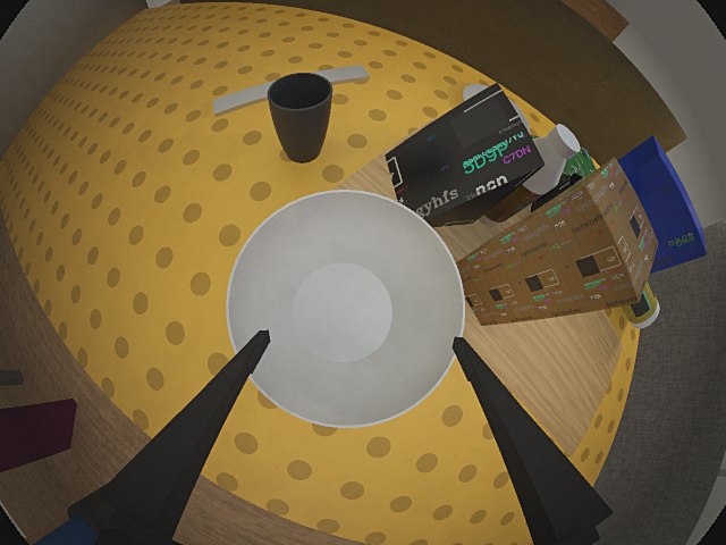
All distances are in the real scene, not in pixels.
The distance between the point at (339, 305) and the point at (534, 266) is 17.0 cm.
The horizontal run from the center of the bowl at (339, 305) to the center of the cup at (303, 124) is 19.2 cm.
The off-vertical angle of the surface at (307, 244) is 33°.
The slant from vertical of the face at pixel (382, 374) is 34°.
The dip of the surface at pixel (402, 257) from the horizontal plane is 59°.
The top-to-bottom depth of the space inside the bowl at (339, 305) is 7.1 cm.
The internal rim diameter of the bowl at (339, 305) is 16.8 cm.
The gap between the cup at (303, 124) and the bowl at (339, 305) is 7.7 cm.
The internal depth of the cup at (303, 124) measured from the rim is 8.6 cm.
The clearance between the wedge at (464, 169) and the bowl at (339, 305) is 4.8 cm.
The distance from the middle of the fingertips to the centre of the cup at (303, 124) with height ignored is 21.8 cm.
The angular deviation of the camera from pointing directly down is 16°.
